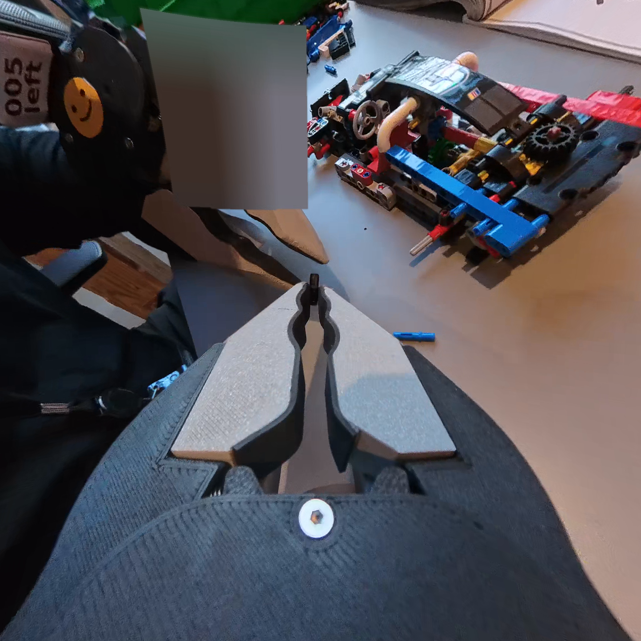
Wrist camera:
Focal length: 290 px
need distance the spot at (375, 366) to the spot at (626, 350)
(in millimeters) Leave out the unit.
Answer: 138
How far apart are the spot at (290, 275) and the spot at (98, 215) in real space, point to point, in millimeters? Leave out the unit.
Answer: 262
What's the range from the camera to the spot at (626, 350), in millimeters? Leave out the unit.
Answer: 141
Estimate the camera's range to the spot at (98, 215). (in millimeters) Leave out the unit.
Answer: 292
